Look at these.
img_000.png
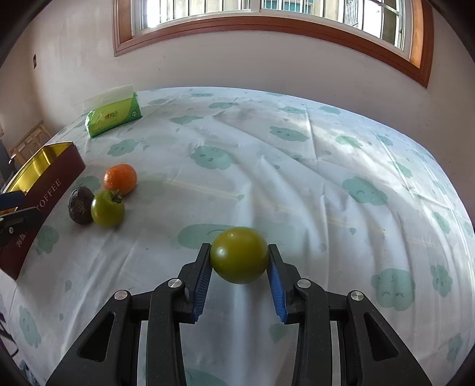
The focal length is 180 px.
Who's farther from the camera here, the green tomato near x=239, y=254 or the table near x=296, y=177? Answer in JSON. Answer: {"answer": "table"}
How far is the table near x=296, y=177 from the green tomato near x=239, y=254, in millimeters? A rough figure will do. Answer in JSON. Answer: {"answer_mm": 134}
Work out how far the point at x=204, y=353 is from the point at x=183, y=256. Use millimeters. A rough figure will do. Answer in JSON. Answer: {"answer_mm": 77}
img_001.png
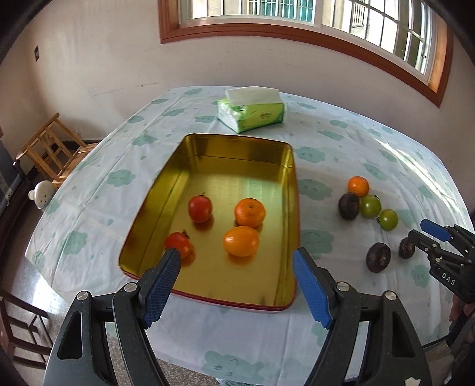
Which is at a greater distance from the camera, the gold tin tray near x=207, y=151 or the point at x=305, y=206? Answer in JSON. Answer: {"answer": "gold tin tray near x=207, y=151"}
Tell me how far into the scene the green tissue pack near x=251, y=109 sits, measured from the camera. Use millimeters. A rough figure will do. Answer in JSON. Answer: {"answer_mm": 346}
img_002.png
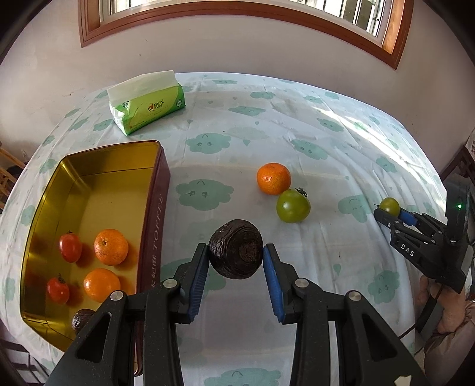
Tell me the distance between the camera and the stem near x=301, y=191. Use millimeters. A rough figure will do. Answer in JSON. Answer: {"answer_mm": 190}
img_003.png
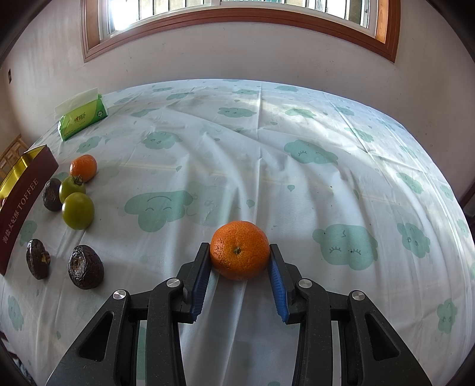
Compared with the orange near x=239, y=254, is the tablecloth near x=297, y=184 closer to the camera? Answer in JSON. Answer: {"answer": false}
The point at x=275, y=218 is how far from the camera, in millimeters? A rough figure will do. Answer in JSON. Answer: {"answer_mm": 148}
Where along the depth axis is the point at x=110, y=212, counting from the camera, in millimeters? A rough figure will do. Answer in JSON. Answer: {"answer_mm": 148}
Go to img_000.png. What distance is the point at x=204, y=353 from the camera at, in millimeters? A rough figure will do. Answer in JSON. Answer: {"answer_mm": 87}
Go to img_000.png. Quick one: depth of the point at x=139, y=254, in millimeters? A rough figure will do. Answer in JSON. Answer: {"answer_mm": 134}
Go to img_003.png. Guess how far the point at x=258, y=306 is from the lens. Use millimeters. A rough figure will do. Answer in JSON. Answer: {"answer_mm": 102}
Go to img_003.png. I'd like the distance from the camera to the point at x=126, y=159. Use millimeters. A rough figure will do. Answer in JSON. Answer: {"answer_mm": 200}
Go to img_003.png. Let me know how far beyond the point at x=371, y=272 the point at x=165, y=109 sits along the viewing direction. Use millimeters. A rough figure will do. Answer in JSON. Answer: {"answer_mm": 185}
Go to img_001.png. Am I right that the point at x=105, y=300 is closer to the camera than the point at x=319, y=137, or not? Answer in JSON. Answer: {"answer": true}
